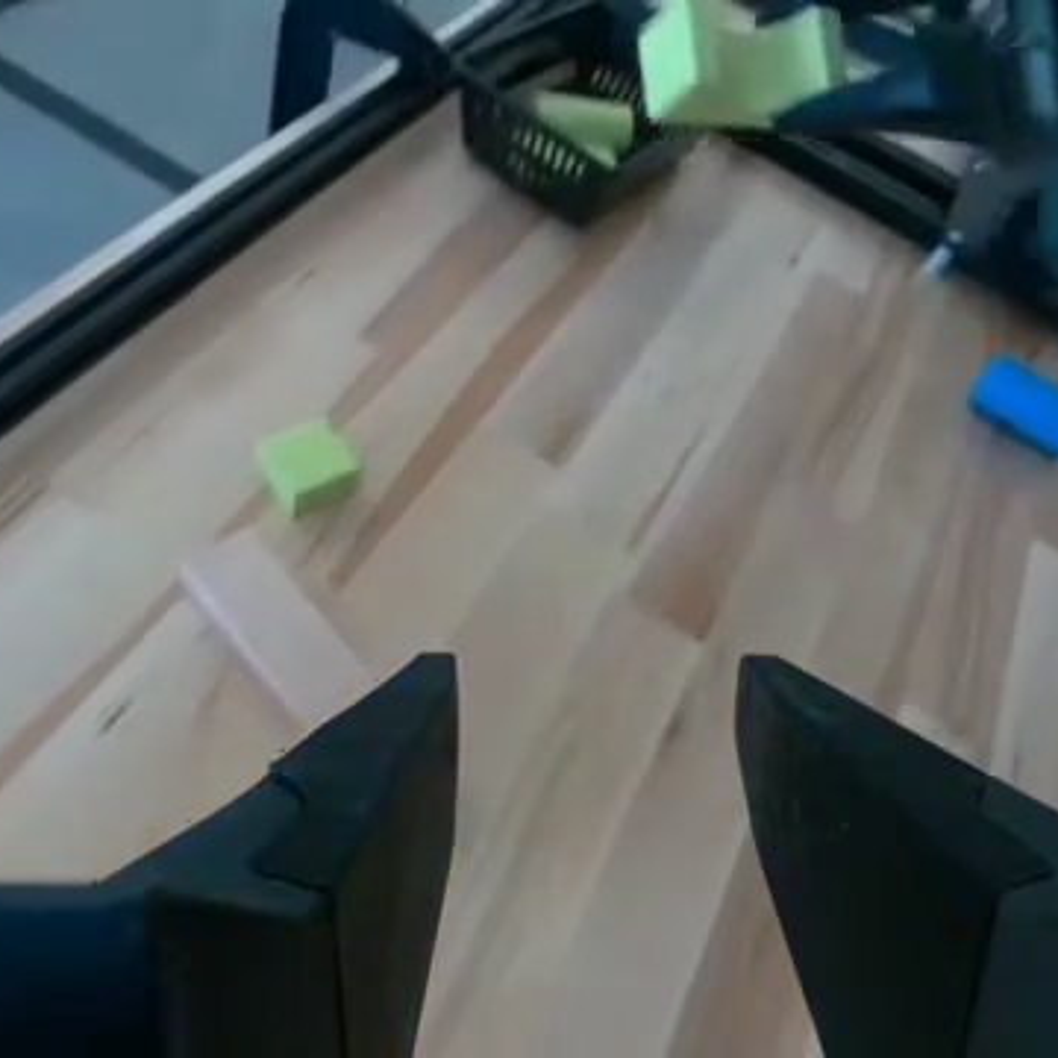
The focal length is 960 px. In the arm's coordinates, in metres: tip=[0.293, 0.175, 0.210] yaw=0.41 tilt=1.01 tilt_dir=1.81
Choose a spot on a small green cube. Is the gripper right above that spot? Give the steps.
Small green cube: pixel (307, 459)
Spot straight below the gripper: (368, 1041)
Offset right in the picture ≈ -0.048 m
Offset up in the picture ≈ 0.205 m
Picture right, in the arm's axes = (cos(yaw), sin(yaw)) = (cos(0.41), sin(0.41)) = (0.917, 0.399)
Picture up, in the arm's axes = (-sin(yaw), cos(yaw)) = (-0.399, 0.917)
Move = offset right × picture right + offset up × picture up = -0.048 × (0.917, 0.399) + 0.205 × (-0.399, 0.917) = (-0.126, 0.169) m
New position = tip + move = (0.293, 0.175) + (-0.126, 0.169) = (0.167, 0.344) m
Length of the move = √((-0.126)² + 0.169²) = 0.211 m
Lined up (within 0.02 m)? 0.211 ≥ 0.02, so no
